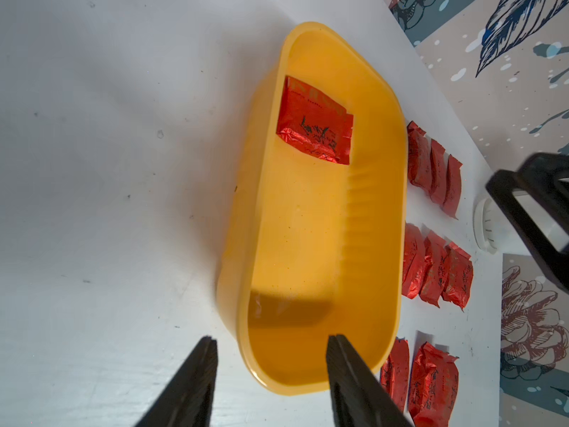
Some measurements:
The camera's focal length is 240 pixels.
my fingertips and the shallow yellow-orange plastic storage box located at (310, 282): how far apart? Use cm. 14.6
